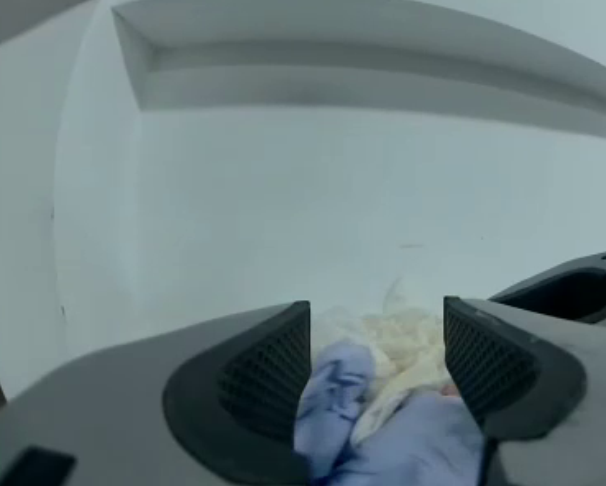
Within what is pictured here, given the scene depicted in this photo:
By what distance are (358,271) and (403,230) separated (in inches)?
4.69

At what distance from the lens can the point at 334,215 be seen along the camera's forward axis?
1.528 feet

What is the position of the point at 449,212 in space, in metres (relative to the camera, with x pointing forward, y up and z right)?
(0.450, 0.054, 0.299)

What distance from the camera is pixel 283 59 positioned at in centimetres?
42.2

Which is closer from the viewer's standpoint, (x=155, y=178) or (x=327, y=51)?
(x=327, y=51)

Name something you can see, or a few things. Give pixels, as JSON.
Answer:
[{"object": "blue garment", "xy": [394, 465]}]

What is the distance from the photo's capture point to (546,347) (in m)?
0.039

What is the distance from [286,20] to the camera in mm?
346

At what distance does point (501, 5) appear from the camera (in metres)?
0.224

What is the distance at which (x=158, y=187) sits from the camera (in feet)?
1.577

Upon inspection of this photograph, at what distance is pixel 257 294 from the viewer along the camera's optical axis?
0.497m

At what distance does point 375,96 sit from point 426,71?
14.1 cm

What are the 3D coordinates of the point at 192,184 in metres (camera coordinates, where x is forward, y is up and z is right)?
(0.475, 0.104, -0.215)

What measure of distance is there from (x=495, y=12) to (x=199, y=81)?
1.987 feet

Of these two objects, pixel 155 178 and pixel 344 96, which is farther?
pixel 155 178

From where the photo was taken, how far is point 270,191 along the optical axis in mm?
466

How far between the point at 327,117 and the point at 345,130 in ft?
0.145
